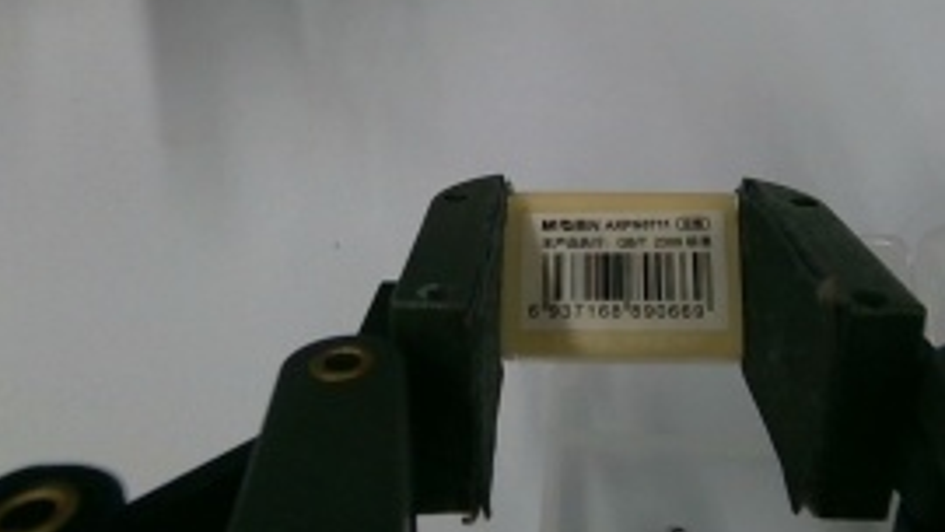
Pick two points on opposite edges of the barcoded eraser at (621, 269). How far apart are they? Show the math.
Actual size ≈ 1.9 cm
Endpoints: (621, 194), (621, 358)
Size in the image = 358 - 194 = 164 px
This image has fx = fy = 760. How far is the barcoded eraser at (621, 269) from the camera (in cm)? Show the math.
Distance from the camera = focal length · actual size / size in the image = 760 · 1.9 / 164 = 8.8 cm
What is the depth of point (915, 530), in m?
0.064
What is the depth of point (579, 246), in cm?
8.8
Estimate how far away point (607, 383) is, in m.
0.165
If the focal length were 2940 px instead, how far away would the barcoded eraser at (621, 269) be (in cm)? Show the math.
Distance from the camera = focal length · actual size / size in the image = 2940 · 1.9 / 164 = 34.1 cm
